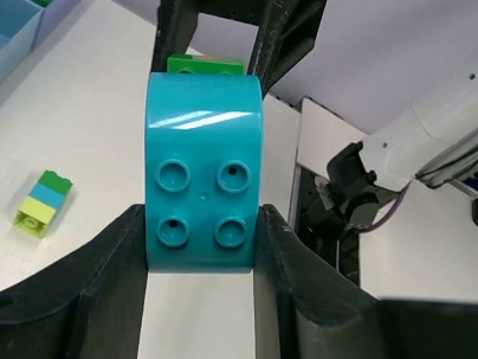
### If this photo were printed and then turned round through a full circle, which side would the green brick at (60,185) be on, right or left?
Left.

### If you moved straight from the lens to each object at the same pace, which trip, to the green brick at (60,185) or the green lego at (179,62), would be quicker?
The green lego.

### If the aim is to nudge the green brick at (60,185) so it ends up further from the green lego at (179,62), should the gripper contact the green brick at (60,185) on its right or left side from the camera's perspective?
Right.

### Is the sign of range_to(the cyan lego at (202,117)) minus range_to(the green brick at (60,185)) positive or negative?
Negative.

